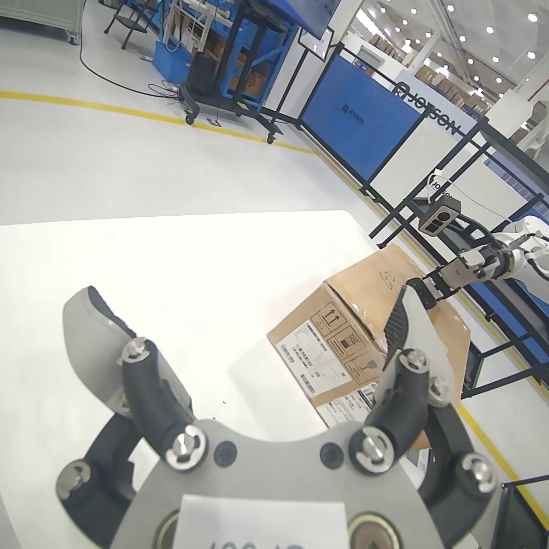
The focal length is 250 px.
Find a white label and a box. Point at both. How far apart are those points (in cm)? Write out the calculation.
White label: at (309, 357), depth ≈ 37.2 cm
Box: at (329, 342), depth ≈ 33.9 cm
Difference across the image ≈ 4.0 cm
Depth difference = 37.2 - 33.9 = 3.3 cm
Distance = √(difference across the image² + depth difference²) = √(4.0² + 3.3²) = 5.2 cm
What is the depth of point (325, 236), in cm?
74.9
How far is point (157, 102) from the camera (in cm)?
211.9
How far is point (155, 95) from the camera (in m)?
2.184
